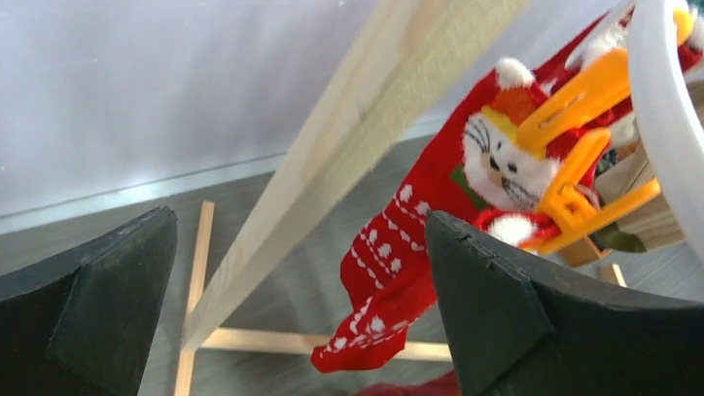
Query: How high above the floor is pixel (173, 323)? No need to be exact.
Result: 0mm
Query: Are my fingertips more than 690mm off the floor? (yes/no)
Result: no
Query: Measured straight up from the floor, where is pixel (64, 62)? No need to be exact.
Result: 181mm
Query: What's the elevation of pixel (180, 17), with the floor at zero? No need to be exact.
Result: 215mm
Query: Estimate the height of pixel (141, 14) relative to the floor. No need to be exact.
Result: 219mm
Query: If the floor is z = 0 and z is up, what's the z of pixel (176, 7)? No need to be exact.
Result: 224mm
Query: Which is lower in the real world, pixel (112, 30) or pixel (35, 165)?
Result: pixel (35, 165)
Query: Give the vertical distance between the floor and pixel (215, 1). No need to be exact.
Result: 228mm
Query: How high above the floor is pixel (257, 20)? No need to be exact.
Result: 209mm
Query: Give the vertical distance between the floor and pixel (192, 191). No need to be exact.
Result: 0mm
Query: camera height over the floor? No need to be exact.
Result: 432mm
